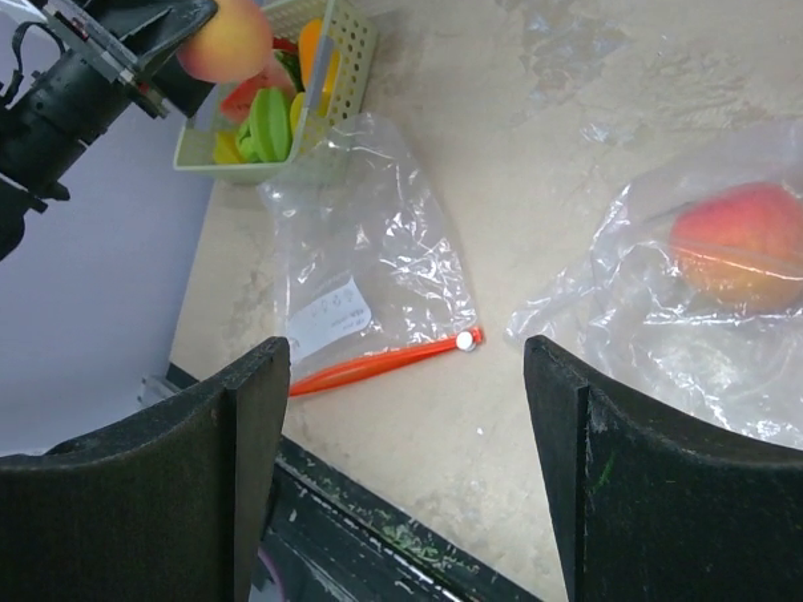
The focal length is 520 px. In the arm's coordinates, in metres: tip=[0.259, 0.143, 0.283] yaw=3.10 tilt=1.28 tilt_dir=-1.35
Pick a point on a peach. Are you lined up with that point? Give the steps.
Peach: at (745, 243)
Spot straight below the gripper: (675, 400)
Gap right in the image ≈ 0.058 m
Gap up in the image ≈ 0.092 m
Image right, in the arm's axes = (cos(yaw), sin(yaw)) = (cos(3.10), sin(3.10)) = (-0.999, 0.042)
Image up, in the arm's axes = (-sin(yaw), cos(yaw)) = (-0.042, -0.999)
Move = gap right × image right + gap up × image up = 0.058 × (-0.999, 0.042) + 0.092 × (-0.042, -0.999) = (-0.062, -0.089) m
New position = tip + move = (0.259, 0.143) + (-0.062, -0.089) = (0.197, 0.054) m
Distance to move = √((-0.062)² + (-0.089)²) = 0.108 m
Lined up (within 0.02 m)? 0.108 ≥ 0.02, so no
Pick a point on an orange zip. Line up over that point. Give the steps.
Orange zip: at (370, 366)
Spot straight below the gripper: (675, 400)
Gap right in the image ≈ -0.267 m
Gap up in the image ≈ 0.048 m
Image right, in the arm's axes = (cos(yaw), sin(yaw)) = (cos(3.10), sin(3.10)) = (-0.999, 0.042)
Image up, in the arm's axes = (-sin(yaw), cos(yaw)) = (-0.042, -0.999)
Move = gap right × image right + gap up × image up = -0.267 × (-0.999, 0.042) + 0.048 × (-0.042, -0.999) = (0.265, -0.059) m
New position = tip + move = (0.259, 0.143) + (0.265, -0.059) = (0.524, 0.084) m
Distance to move = √(0.265² + (-0.059)²) = 0.271 m
Lined up already (within 0.02 m)? 0.271 ≥ 0.02, so no
